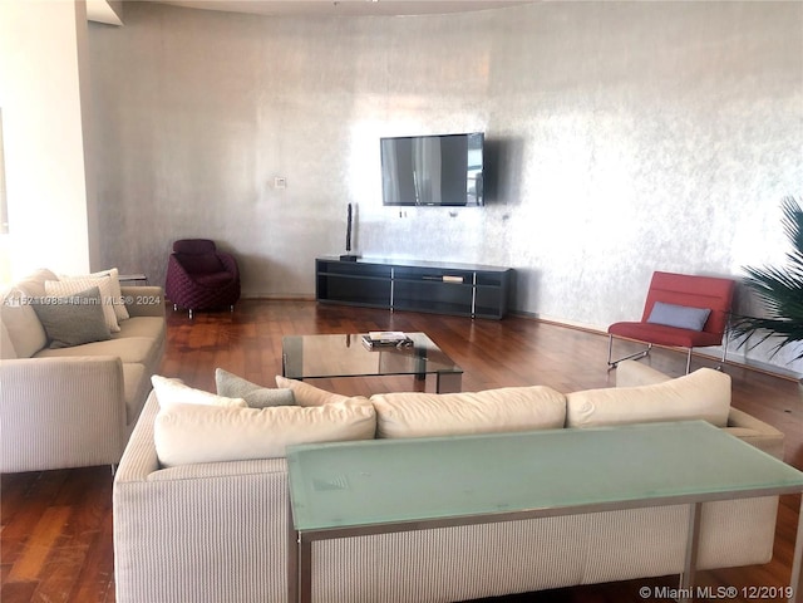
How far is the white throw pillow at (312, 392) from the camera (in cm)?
211.7
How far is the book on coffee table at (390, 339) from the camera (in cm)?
432.6
